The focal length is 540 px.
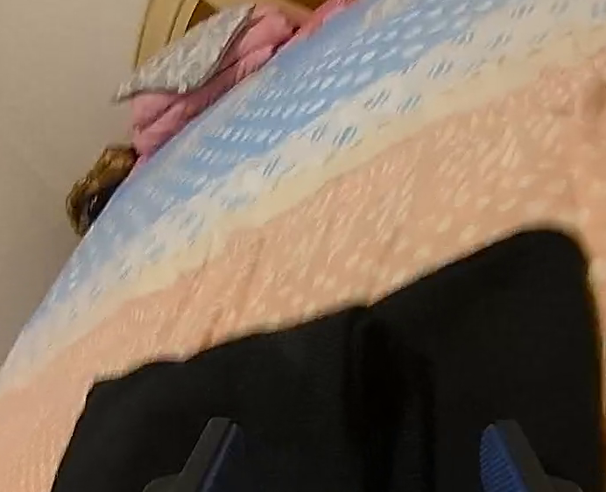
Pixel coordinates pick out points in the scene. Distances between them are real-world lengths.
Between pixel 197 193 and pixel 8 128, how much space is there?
193.4cm

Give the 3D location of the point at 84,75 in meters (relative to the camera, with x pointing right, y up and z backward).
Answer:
(-0.918, 0.717, -2.047)

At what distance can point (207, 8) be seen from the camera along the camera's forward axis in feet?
5.920

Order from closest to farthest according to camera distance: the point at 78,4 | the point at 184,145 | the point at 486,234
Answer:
the point at 486,234, the point at 184,145, the point at 78,4

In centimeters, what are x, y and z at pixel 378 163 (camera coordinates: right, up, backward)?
(6.0, 6.6, -42.4)

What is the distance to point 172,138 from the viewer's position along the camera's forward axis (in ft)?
5.021

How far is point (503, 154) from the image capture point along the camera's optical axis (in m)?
0.295

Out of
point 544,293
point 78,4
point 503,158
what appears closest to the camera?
point 544,293

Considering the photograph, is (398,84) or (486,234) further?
(398,84)

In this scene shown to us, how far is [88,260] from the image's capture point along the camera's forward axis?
105.2cm

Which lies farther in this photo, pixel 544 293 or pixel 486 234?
pixel 486 234

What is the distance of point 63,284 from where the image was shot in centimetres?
104.5

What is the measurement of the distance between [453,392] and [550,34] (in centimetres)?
37.4

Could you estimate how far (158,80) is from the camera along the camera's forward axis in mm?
1518

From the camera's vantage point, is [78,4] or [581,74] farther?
[78,4]

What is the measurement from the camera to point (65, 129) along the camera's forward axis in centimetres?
218.6

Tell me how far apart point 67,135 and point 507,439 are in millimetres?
2429

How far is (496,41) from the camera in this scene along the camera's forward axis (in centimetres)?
47.7

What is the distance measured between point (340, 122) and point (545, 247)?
1.349ft

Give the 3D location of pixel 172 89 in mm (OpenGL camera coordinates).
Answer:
(-378, 451, -1479)

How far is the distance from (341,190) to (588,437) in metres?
0.316

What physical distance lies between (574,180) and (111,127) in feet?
7.179

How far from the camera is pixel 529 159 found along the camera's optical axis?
10.68 inches
